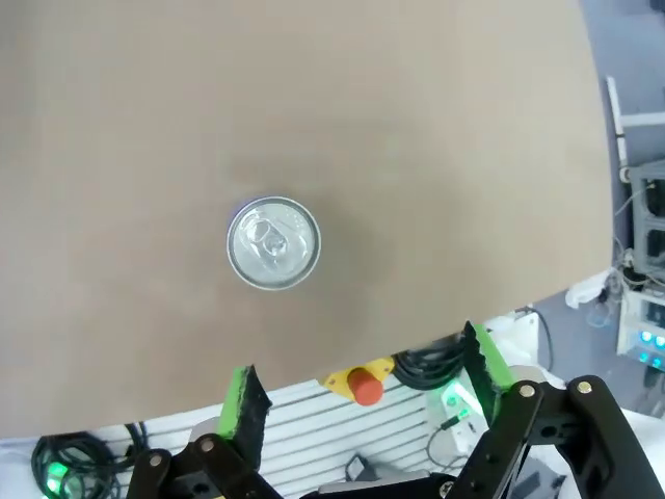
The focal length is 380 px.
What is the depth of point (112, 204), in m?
0.284
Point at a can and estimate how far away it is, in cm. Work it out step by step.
Location: (273, 238)
Endpoints: (227, 242), (320, 242)
Apparent size = 320 - 227 = 93 px
Physical size ≈ 5.2 cm
Distance from the camera = focal length * physical size / apparent size = 380 * 5.2 / 93 = 21.2 cm
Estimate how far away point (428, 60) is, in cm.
34.1
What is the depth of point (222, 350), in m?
0.334
